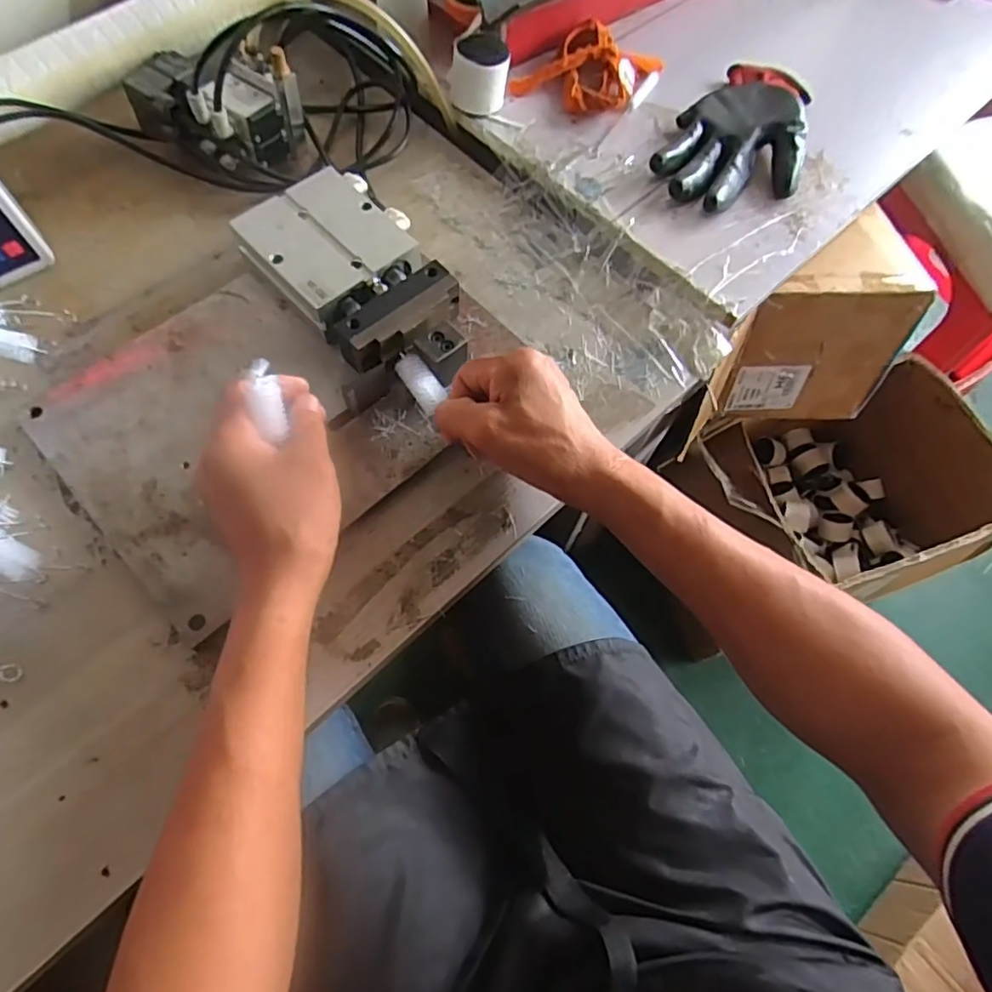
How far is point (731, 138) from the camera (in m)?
0.537
